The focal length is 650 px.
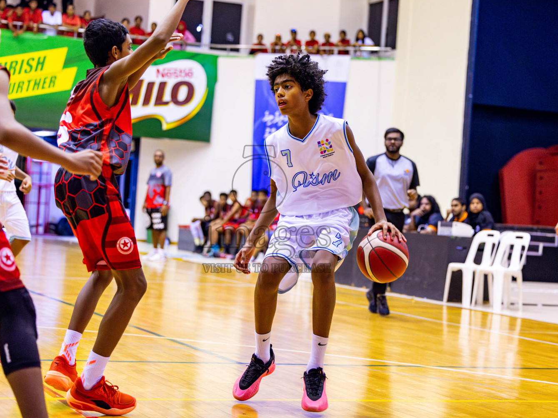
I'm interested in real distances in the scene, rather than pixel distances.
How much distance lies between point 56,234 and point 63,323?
14.7m

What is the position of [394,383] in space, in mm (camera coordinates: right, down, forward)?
(672, 1015, 3773)

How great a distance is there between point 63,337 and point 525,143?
1320 centimetres

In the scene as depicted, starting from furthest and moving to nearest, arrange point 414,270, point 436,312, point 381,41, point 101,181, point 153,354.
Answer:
1. point 381,41
2. point 414,270
3. point 436,312
4. point 153,354
5. point 101,181

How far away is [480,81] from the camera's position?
14267 mm

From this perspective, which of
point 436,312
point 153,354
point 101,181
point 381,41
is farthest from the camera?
point 381,41

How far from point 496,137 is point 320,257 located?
1260cm

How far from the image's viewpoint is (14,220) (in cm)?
545

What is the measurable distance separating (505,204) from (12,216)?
11956 mm

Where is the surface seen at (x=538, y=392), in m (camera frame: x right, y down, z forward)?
(1.53, 1.08, 3.83)

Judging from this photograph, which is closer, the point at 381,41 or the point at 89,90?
the point at 89,90

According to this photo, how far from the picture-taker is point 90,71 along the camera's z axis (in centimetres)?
297

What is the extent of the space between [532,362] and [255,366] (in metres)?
2.56

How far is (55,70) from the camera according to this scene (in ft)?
49.5

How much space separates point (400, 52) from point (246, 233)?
6.32 metres

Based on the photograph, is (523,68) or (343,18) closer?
(523,68)

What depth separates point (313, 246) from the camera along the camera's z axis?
10.7ft

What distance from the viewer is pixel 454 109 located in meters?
14.5

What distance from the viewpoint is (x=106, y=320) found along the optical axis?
275 centimetres

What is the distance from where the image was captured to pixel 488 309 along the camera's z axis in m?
8.01

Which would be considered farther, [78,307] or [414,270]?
[414,270]

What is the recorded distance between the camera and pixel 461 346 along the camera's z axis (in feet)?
17.3

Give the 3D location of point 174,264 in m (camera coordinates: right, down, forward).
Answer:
(-1.78, 0.96, 11.01)
